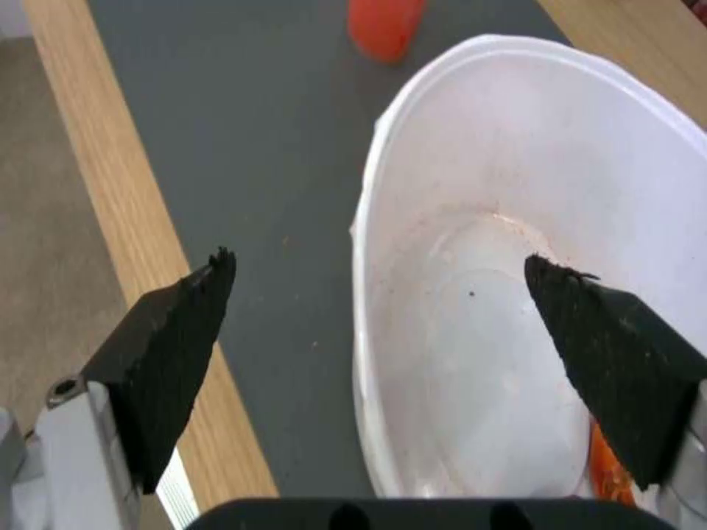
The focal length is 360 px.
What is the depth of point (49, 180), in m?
0.90
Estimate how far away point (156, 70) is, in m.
0.24
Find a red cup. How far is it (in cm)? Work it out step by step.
Position in the image: (381, 24)
Opposite edges: (348, 31), (414, 31)
Span in the image = 414 - 348 = 66 px
Real span ≈ 5.3 cm
Depth = focal length · real span / span in the image = 360 · 5.3 / 66 = 28.9 cm
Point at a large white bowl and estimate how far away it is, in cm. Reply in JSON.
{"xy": [521, 146], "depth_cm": 21.7}
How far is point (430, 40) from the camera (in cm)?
31.4
